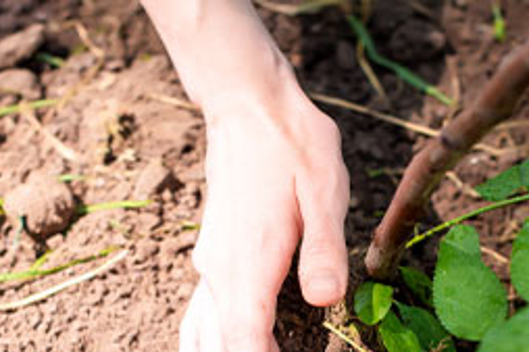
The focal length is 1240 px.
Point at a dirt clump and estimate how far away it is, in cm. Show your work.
Position in the image: (42, 205)
Endpoints: (7, 194), (73, 213)
Apparent size = sqrt((73 - 7)^2 + (213 - 194)^2) = 69 px
Physical size: about 3.7 cm
Distance = focal length * physical size / apparent size = 1240 * 3.7 / 69 = 66.5 cm
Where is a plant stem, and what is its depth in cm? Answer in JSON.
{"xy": [502, 205], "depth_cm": 56.3}
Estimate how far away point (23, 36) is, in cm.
72.6
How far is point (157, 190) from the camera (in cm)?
66.7
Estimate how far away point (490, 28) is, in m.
0.76
